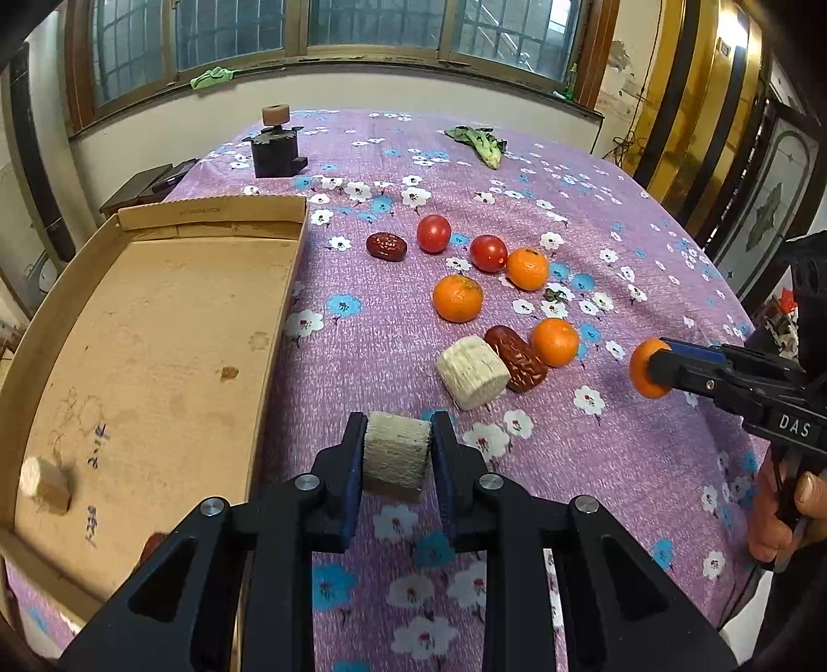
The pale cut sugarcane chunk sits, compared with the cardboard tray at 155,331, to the right in the photo.
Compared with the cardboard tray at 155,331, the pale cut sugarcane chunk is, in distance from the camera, closer.
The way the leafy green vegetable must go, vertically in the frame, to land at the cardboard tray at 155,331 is down.
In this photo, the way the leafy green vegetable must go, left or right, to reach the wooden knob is left.
